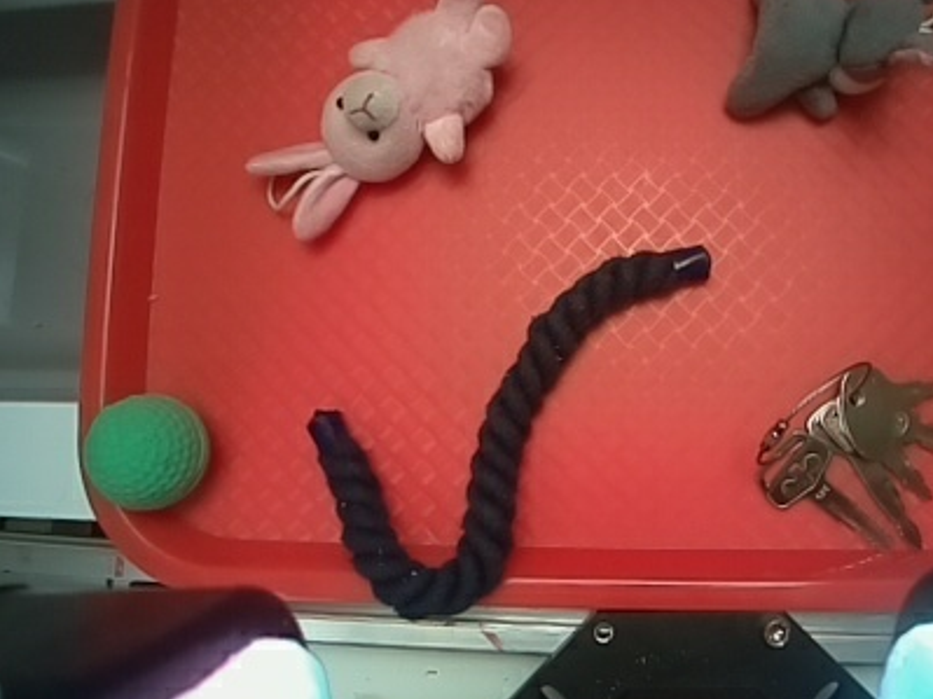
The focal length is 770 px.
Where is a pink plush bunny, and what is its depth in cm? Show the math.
Location: (419, 82)
Edge pixels: (273, 207), (508, 22)
Size in pixels = √((508 - 273)² + (207 - 22)²) = 299 px
Real size ≈ 11.5 cm
Depth = focal length × real size / size in pixels = 770 × 11.5 / 299 = 29.6 cm
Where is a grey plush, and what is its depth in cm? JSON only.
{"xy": [826, 45], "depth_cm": 26.7}
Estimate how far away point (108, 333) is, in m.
0.287
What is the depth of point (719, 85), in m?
0.298
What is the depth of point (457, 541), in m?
0.285
